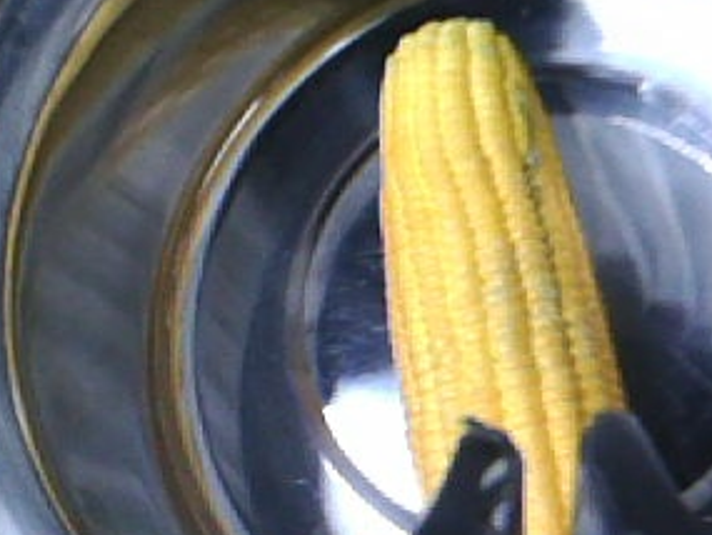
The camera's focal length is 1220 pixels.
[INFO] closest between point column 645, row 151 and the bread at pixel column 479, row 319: not in view
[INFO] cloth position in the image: not in the image
[INFO] point column 201, row 308 vs the yellow corn at pixel column 485, row 288 farther: point column 201, row 308
